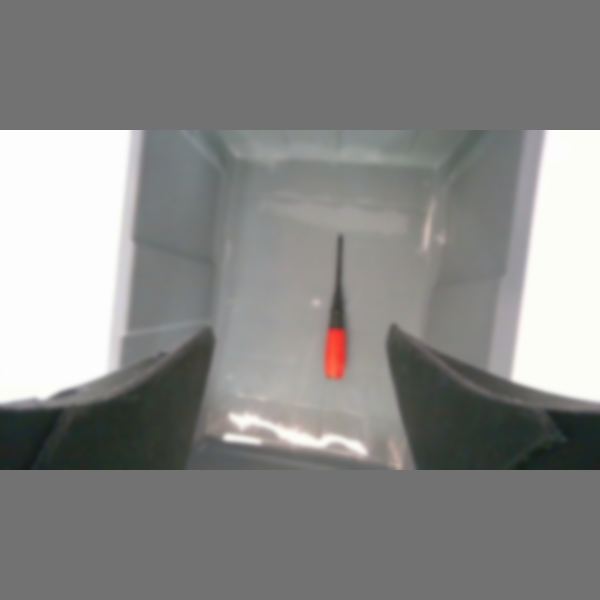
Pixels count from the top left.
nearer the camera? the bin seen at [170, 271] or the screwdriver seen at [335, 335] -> bin
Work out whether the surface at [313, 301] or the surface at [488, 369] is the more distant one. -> surface at [313, 301]
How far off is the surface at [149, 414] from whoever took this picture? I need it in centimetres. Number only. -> 8.6
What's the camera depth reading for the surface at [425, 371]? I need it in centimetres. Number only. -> 10.2
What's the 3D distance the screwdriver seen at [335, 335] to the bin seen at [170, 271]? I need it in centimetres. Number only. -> 18.8
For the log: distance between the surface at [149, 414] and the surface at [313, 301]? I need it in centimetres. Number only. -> 29.3
